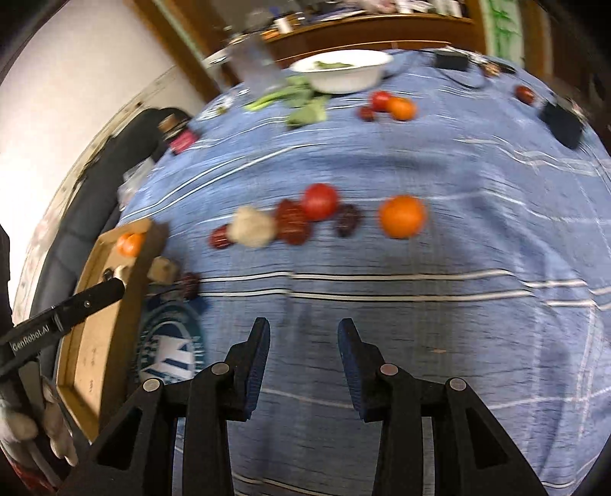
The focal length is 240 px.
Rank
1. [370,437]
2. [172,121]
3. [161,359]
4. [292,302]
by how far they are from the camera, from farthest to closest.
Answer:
[172,121]
[161,359]
[292,302]
[370,437]

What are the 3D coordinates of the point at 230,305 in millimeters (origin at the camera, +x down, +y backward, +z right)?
(36, -189, -60)

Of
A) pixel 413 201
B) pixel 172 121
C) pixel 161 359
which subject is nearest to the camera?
pixel 413 201

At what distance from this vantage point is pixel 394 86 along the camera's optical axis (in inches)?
10.23

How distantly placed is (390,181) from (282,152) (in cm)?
10.9

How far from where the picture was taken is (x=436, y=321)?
12.6 centimetres

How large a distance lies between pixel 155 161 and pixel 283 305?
3.990 ft

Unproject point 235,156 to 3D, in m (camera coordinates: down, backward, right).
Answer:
(-0.142, -0.280, -0.089)

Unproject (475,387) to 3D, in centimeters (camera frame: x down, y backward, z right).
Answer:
(7.4, -9.7, 10.4)

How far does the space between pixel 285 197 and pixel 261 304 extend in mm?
104

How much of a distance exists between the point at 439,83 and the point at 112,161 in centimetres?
132.1

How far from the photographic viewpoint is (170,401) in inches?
2.36

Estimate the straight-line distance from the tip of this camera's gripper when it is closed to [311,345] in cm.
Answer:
2.9

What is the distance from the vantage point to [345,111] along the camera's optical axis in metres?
0.261

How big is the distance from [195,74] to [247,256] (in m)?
1.493

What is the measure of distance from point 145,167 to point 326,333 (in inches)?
36.63

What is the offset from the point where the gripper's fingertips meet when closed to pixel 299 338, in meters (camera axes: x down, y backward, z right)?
(0.015, -0.026, -0.002)

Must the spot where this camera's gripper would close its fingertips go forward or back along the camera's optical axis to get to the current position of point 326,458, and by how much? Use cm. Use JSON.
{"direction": "back", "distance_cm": 2.0}

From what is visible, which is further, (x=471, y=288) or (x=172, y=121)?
(x=172, y=121)

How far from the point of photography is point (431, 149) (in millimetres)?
148

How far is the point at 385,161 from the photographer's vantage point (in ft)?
0.562

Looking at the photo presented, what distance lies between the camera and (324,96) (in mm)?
294

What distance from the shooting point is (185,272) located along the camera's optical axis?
0.753ft

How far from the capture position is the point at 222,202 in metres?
0.258

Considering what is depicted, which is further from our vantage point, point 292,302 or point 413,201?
point 292,302

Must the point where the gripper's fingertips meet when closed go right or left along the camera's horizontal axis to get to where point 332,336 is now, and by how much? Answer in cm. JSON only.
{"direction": "right", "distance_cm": 1.9}
